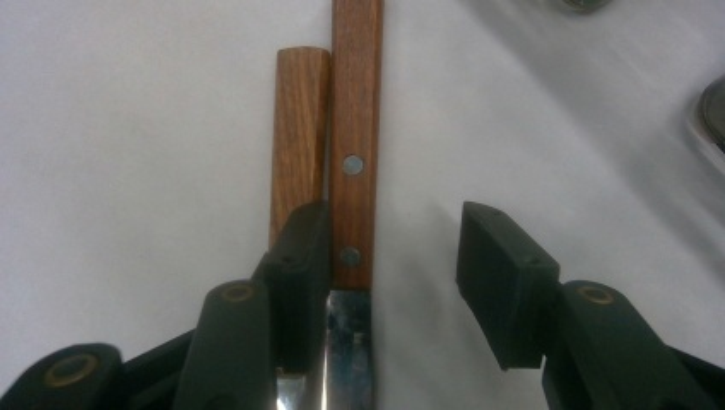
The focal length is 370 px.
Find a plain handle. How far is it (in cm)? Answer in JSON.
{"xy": [300, 120], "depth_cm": 11.1}
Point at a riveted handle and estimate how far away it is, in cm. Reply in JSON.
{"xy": [356, 128], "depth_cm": 11.0}
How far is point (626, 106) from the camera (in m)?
0.12
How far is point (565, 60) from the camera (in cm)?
11.9
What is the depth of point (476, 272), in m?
0.08
